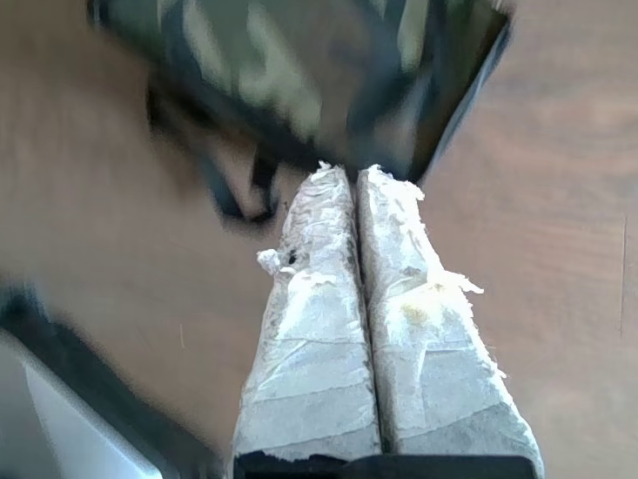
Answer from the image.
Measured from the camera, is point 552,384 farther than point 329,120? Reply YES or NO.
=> YES
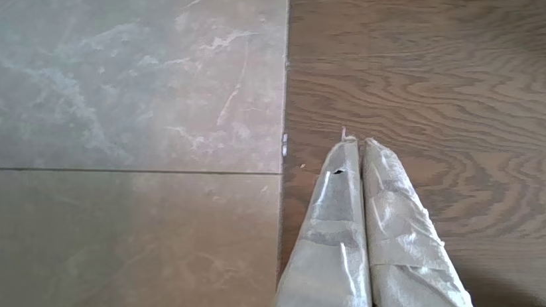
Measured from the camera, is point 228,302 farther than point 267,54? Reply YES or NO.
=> NO
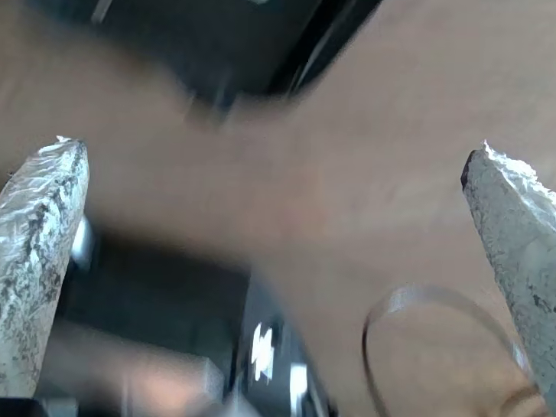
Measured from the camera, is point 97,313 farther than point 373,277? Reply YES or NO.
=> NO
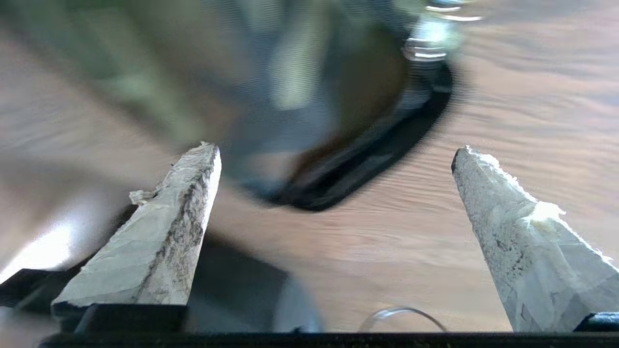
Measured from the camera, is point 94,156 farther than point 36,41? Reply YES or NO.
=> YES
